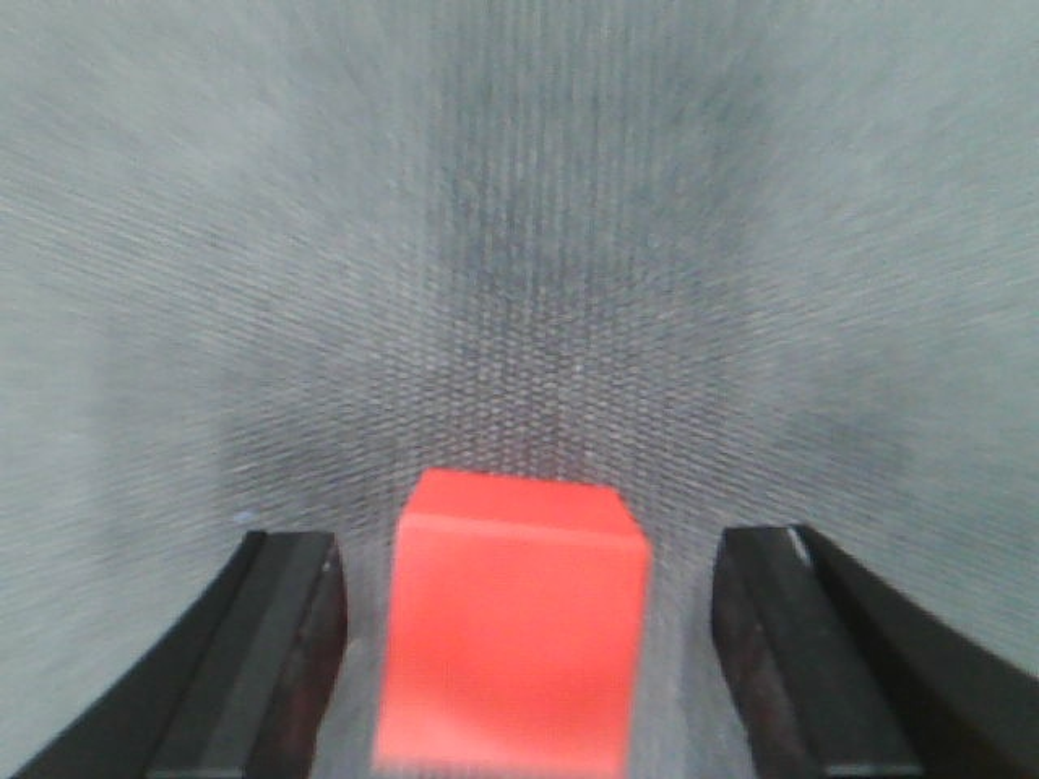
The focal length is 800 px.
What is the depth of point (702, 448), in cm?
13.8
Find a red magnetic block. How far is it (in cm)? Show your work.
Pixel: (517, 593)
Opposite edges: (390, 616), (638, 641)
Span in the image = √((638 - 390)² + (641 - 616)²) = 249 px
Real span ≈ 3.2 cm
Depth = focal length · real span / span in the image = 800 · 3.2 / 249 = 10.3 cm
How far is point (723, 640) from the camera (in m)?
0.112
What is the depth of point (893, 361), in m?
0.138
